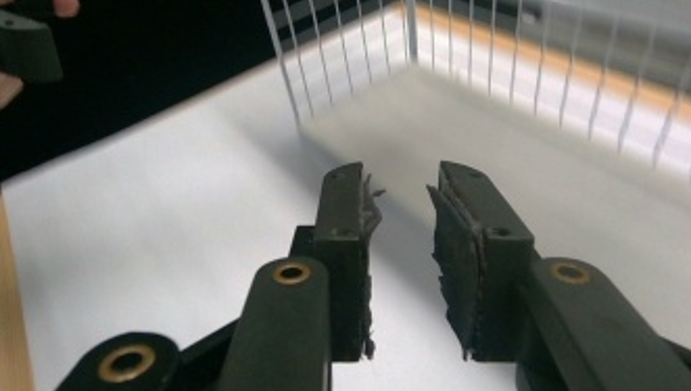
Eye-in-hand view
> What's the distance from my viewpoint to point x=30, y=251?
40.1 cm
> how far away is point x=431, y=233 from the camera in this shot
33.5 cm
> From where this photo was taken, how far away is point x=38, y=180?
47.4 cm
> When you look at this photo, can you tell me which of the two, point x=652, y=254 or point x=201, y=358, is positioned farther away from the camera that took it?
point x=652, y=254
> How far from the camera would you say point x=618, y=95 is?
38.4 cm
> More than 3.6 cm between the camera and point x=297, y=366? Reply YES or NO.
YES
